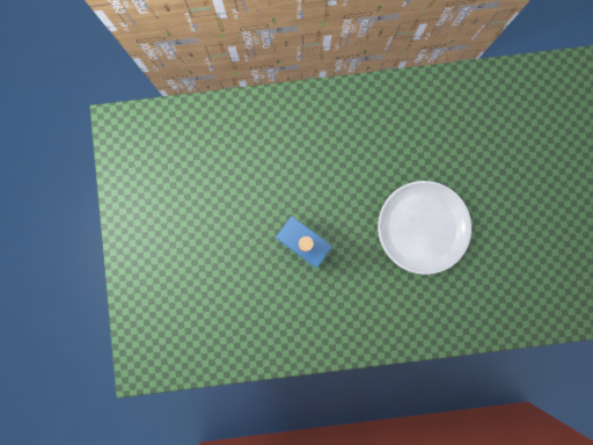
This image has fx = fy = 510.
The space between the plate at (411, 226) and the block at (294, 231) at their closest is 84 millimetres.
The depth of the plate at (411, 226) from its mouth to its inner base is 15 millimetres.
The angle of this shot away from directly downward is 4 degrees.
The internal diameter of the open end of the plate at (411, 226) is 151 millimetres.
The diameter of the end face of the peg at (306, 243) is 21 millimetres.
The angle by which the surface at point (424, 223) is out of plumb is 90 degrees.
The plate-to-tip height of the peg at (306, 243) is 57 millimetres.
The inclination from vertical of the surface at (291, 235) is 90 degrees.
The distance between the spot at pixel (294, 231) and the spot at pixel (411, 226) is 212 millimetres.
